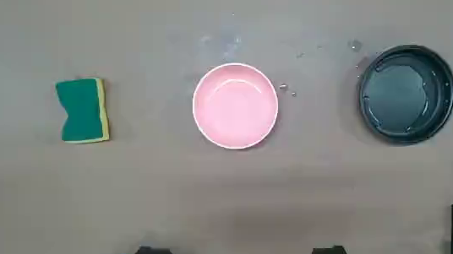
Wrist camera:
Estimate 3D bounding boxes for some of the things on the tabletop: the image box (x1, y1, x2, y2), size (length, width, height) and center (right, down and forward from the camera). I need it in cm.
- pink plate: [193, 63, 278, 149], [13.4, 13.2, 4.4], [1.8, -3.4, 55.3] cm

